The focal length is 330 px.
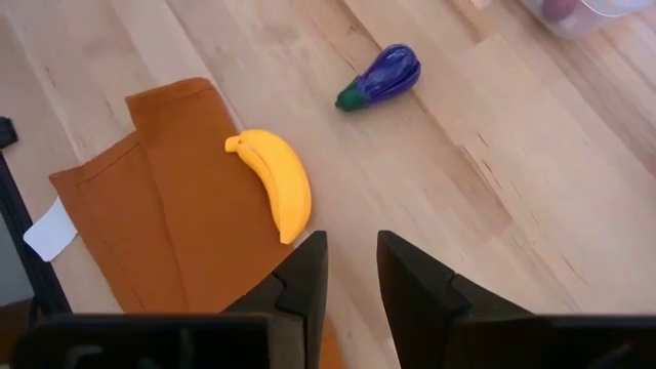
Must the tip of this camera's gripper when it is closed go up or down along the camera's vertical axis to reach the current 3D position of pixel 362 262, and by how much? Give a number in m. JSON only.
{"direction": "down", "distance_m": 0.041}

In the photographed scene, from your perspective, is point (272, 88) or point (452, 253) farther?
point (272, 88)

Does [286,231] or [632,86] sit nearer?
[286,231]

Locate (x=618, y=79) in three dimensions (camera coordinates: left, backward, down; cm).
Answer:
(-24.7, -27.7, -9.1)

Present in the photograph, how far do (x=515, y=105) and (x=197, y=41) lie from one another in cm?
29.1

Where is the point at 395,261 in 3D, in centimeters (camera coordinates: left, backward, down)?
(-1.8, -8.6, 1.9)

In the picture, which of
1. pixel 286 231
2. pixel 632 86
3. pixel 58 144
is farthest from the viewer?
pixel 58 144

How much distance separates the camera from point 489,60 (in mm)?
287

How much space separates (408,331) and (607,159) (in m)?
0.284

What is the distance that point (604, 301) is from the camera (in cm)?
24.4

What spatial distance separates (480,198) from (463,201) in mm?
13

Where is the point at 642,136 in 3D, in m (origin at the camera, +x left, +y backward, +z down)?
(-0.257, -0.266, -0.041)

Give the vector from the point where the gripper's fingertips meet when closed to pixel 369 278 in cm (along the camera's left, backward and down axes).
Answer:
(-2.3, -14.9, 5.3)

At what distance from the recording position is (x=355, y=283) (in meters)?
0.258

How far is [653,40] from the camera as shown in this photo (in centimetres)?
28.1

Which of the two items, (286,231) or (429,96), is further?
(429,96)

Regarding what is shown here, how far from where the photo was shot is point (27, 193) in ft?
0.955

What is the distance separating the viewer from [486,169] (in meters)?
0.269

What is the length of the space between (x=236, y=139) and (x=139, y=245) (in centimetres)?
11.9

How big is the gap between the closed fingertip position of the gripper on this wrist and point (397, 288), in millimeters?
26

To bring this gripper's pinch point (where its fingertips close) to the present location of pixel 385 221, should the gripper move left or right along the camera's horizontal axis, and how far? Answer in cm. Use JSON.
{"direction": "right", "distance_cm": 3.7}

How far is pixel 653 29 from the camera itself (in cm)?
28.4

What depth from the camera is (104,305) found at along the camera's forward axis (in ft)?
0.878

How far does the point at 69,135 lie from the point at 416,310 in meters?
0.348

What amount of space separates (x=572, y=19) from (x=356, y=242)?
0.791ft

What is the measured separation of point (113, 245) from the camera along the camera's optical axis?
0.897 ft

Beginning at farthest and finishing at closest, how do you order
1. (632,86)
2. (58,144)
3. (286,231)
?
(58,144)
(632,86)
(286,231)
